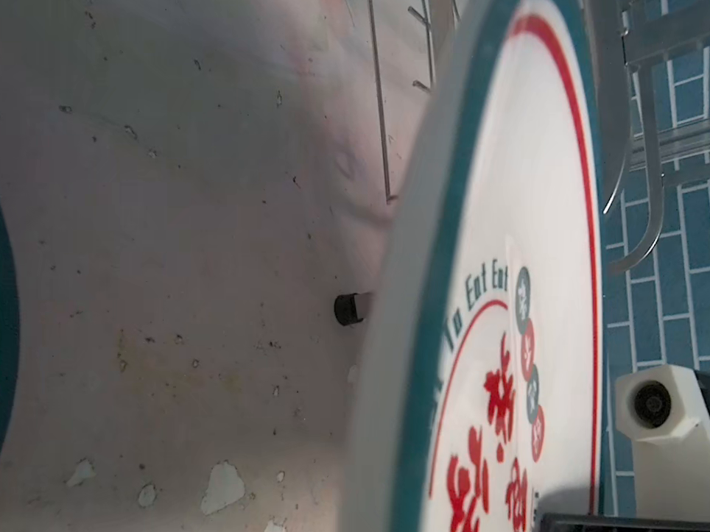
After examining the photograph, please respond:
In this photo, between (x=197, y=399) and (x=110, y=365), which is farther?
(x=197, y=399)

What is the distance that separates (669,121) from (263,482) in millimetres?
815

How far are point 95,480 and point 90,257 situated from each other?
65 millimetres

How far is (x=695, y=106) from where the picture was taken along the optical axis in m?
0.724

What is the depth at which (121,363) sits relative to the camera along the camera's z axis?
169 mm

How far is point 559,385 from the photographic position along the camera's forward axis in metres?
0.169

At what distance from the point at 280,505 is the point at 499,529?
12.0cm

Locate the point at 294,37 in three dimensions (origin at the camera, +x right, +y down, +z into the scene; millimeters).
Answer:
(-28, -105, 274)

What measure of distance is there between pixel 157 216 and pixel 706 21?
0.651ft

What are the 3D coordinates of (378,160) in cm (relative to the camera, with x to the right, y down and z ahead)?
(1.6, -5.9, 32.4)

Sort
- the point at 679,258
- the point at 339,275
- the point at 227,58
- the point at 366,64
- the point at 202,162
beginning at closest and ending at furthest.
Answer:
the point at 202,162 < the point at 227,58 < the point at 339,275 < the point at 366,64 < the point at 679,258

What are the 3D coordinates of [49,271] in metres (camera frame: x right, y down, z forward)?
(-0.089, 0.003, 0.159)

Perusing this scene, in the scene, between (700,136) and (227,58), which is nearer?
(227,58)

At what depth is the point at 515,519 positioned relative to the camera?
0.433 ft

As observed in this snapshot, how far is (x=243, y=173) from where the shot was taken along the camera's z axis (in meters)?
0.229

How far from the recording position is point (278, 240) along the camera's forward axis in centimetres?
23.8

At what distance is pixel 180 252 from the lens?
0.196m

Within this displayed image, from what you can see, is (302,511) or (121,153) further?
(302,511)

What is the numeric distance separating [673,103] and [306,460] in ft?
2.517

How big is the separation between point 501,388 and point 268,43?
0.653ft

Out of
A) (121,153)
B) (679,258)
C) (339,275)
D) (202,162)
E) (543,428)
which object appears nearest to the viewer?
(543,428)

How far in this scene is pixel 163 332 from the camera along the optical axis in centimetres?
18.3

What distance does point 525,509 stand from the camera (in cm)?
14.1
